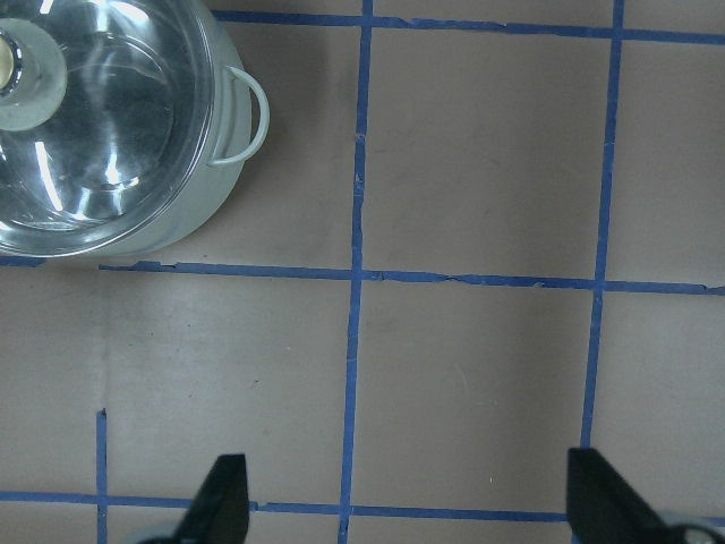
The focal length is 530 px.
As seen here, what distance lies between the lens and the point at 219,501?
120 mm

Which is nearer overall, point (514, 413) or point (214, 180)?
point (214, 180)

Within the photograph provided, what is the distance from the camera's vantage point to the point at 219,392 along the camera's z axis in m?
0.51

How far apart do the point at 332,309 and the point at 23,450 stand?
1.102 ft

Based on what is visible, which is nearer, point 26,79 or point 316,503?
point 26,79

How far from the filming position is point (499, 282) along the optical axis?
50.7 cm

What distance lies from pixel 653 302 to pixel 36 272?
1.951 ft

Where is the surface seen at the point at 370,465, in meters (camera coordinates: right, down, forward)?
(0.007, 0.190, 0.522)

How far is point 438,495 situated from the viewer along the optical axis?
1.724 feet

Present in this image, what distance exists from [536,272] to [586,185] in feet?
0.31

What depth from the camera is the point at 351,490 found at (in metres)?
0.52

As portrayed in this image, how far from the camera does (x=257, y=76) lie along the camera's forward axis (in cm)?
48.8

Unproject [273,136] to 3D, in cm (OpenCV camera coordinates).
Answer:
(-8.5, -12.8, 49.3)

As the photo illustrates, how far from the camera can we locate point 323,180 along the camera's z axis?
1.630 feet

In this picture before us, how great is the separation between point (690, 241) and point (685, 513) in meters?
0.28

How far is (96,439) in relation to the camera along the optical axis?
1.691 ft

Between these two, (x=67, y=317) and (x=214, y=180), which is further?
(x=67, y=317)

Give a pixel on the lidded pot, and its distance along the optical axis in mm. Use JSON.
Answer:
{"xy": [216, 170], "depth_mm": 395}
